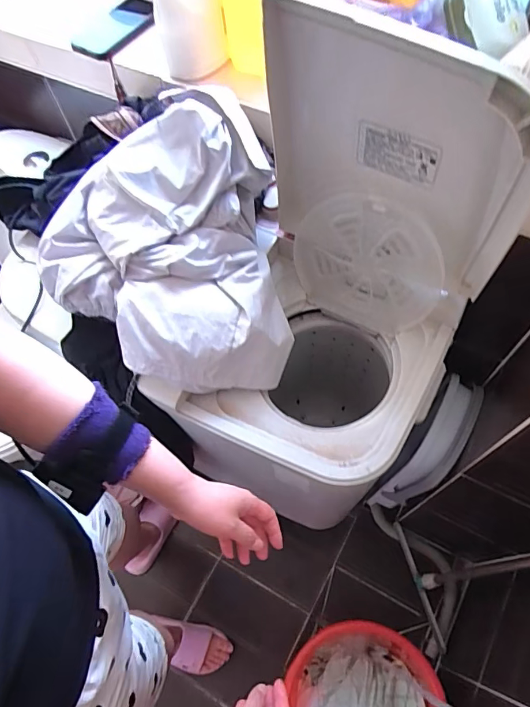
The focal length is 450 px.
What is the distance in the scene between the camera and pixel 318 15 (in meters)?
0.450

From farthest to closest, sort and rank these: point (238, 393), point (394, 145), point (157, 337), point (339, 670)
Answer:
point (339, 670), point (238, 393), point (157, 337), point (394, 145)

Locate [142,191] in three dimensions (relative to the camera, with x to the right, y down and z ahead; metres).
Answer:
(-0.158, -0.206, 0.607)

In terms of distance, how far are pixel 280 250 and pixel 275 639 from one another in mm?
1020

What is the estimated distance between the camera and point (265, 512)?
50.2cm

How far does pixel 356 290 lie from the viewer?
713 millimetres

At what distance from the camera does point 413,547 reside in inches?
48.88

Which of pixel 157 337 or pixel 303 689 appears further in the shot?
pixel 303 689

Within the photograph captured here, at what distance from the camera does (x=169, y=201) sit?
0.616m

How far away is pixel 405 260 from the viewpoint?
626 millimetres

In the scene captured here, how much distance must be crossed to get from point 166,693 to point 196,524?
97.5 centimetres

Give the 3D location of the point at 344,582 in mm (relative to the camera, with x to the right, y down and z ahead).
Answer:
(229, 664, 1242)

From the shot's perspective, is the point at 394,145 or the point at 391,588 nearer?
the point at 394,145

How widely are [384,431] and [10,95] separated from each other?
42.53 inches

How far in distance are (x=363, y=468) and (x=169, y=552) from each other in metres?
0.935

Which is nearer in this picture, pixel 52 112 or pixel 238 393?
pixel 238 393

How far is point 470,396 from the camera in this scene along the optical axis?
952 mm

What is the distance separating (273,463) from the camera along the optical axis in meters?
0.662

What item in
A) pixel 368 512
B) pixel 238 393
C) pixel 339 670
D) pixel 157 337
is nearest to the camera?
pixel 157 337

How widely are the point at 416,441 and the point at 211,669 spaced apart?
2.672 ft

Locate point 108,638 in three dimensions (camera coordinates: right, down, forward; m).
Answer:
(-0.167, 0.304, 0.457)

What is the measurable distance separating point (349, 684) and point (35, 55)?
1442mm

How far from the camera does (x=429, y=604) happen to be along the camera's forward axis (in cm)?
114.0
